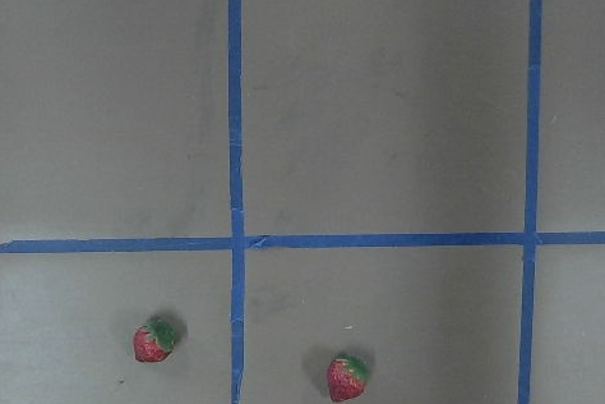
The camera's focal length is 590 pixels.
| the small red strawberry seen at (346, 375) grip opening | 31 mm. |
